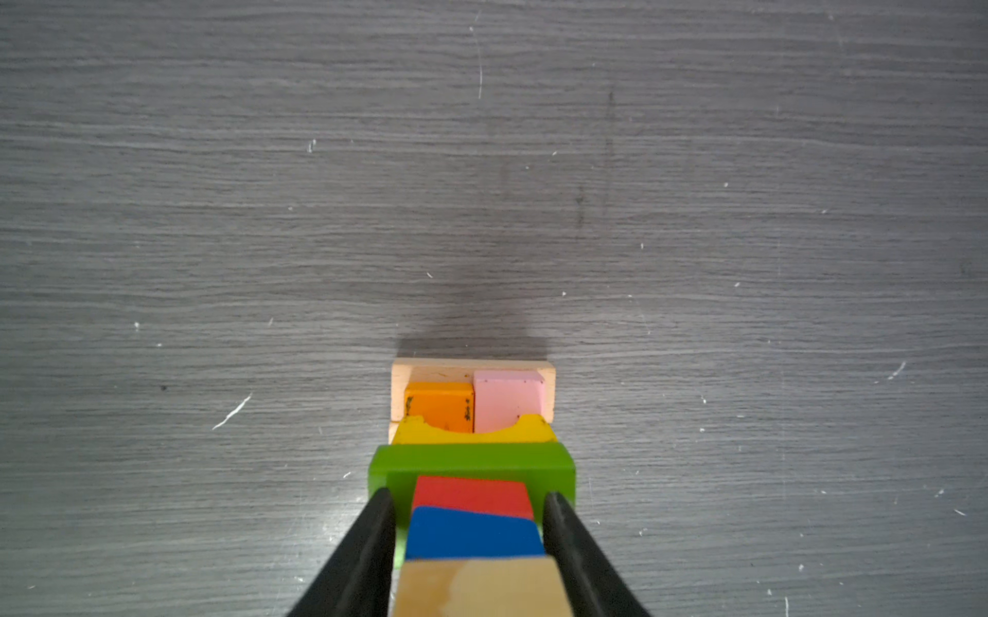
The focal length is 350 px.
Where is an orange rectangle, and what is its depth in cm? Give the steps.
Position in the image: (441, 407)
Opposite edges: (404, 407), (473, 407)
Size in the image = 473 − 404 = 69 px
Actual size ≈ 2.8 cm
Depth = focal length × actual size / size in the image = 350 × 2.8 / 69 = 14.2 cm
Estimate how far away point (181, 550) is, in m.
0.171
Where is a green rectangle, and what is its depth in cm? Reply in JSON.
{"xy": [469, 458], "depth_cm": 10.3}
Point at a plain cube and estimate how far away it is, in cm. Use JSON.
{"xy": [482, 584], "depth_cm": 6.5}
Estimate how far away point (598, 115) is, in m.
0.165
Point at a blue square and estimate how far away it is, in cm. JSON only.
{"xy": [474, 533], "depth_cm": 7.8}
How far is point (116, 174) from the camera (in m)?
0.155
